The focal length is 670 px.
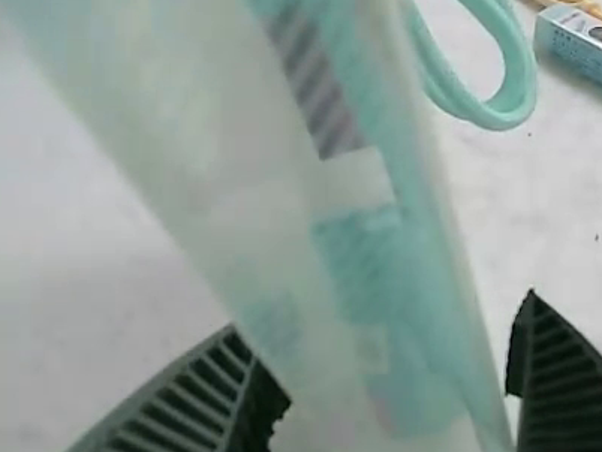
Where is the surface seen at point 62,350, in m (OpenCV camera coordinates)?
(-0.082, 0.043, 0.242)

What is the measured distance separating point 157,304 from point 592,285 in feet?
0.467

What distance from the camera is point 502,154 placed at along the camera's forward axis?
0.232 m

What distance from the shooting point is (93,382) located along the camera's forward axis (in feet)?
0.755

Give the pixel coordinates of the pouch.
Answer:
(210, 50)

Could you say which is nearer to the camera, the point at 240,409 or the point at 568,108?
the point at 240,409

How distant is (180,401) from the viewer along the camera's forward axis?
0.332 feet

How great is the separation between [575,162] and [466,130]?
0.132 ft

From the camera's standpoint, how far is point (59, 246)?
27.3 cm

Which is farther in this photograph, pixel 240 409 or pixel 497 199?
pixel 497 199

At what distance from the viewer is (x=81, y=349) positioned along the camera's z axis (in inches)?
9.44

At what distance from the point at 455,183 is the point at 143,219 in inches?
4.78

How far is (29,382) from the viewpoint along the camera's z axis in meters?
0.239

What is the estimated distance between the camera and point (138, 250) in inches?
10.19

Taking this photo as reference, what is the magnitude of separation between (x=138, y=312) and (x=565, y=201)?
0.149 meters

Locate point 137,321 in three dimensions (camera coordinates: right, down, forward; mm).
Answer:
(-56, 33, 240)

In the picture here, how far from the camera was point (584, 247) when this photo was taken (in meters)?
0.204
